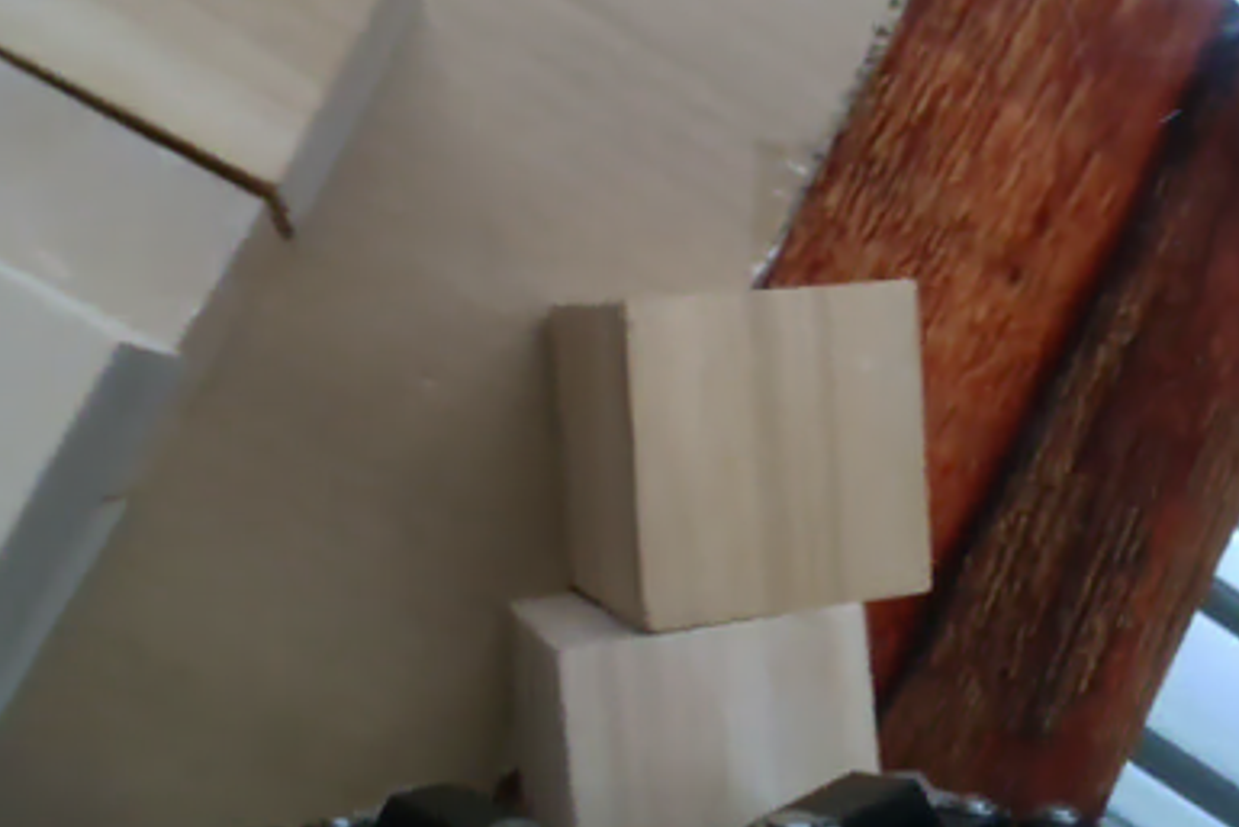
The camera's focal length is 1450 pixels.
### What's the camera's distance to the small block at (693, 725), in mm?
Roughly 264 mm.

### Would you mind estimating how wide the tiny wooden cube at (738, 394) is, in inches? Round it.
Maybe 3 in.

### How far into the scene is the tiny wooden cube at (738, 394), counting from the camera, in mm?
I'd say 265 mm.

